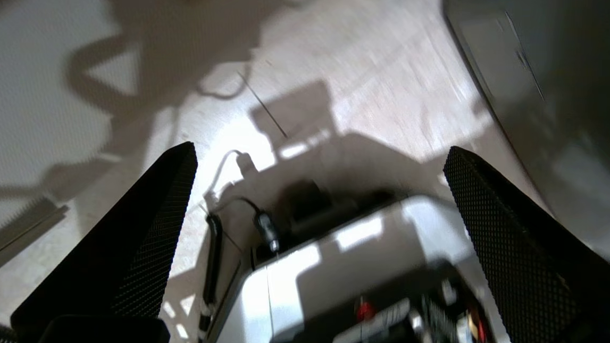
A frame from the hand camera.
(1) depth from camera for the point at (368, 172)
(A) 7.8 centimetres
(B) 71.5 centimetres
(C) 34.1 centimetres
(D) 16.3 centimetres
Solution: B
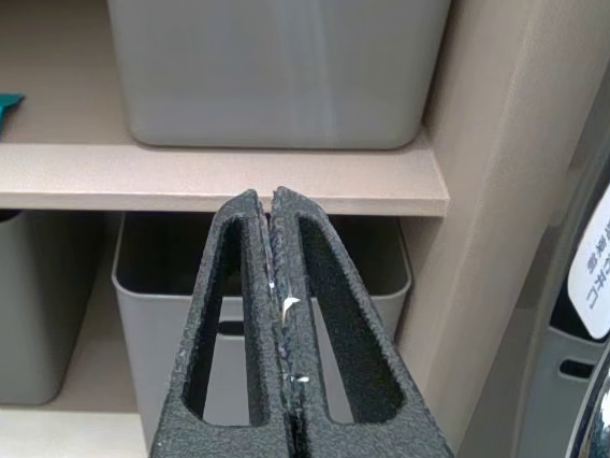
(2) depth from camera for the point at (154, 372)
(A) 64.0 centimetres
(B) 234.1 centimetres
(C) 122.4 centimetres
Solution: A
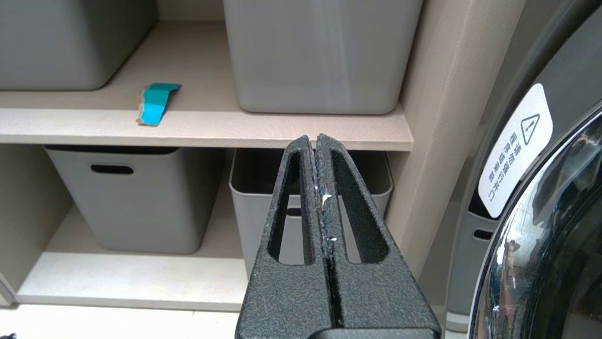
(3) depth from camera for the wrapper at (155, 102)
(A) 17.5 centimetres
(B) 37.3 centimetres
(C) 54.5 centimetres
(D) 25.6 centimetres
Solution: C
